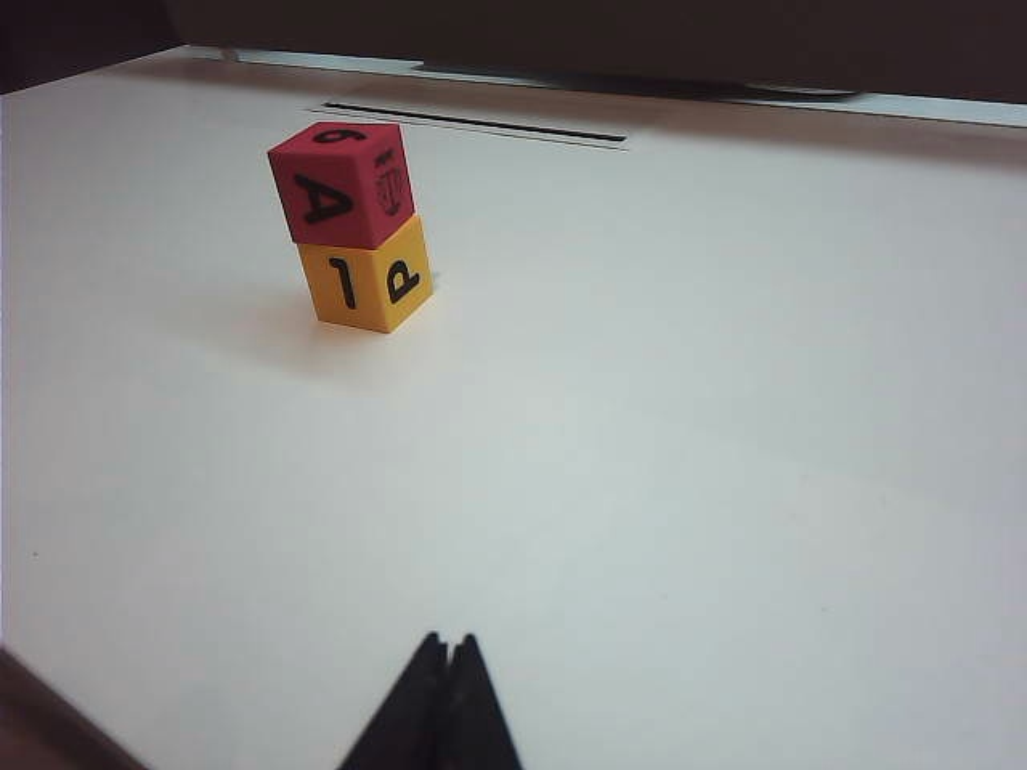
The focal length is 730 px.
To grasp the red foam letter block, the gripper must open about 67 millimeters.
